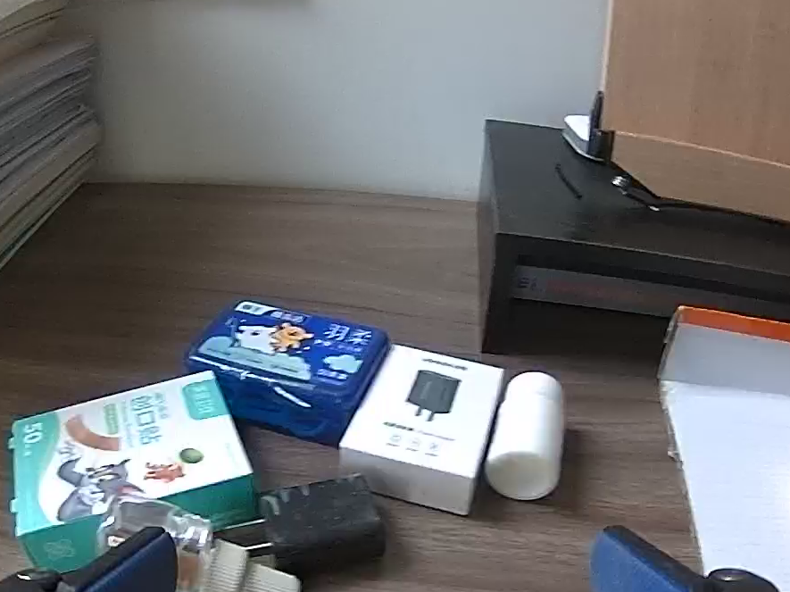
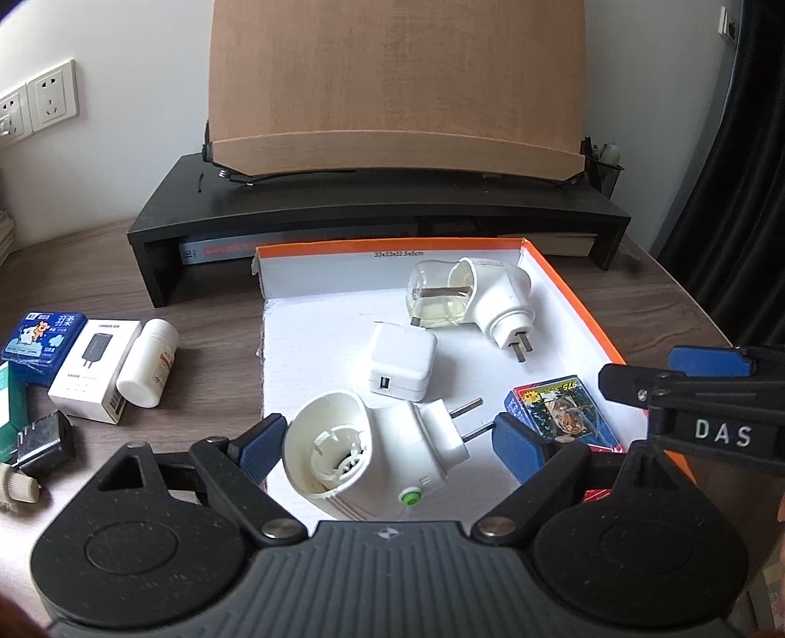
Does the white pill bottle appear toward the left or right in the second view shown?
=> left
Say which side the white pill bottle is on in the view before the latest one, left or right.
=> right
